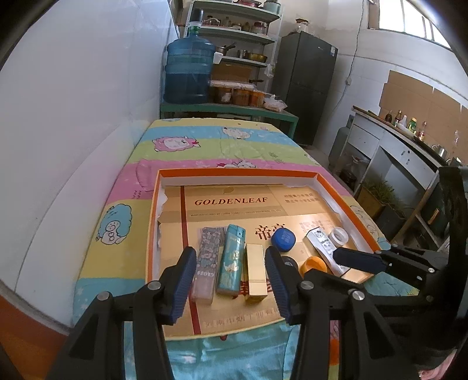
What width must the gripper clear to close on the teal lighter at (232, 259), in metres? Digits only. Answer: 0.022
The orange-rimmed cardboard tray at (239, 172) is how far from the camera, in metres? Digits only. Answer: 0.292
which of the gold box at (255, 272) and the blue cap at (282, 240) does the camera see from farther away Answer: blue cap
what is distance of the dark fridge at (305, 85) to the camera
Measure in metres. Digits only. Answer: 1.573
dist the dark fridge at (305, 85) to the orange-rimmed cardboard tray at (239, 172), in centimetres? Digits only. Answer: 199.3
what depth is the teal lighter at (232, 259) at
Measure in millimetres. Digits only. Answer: 178
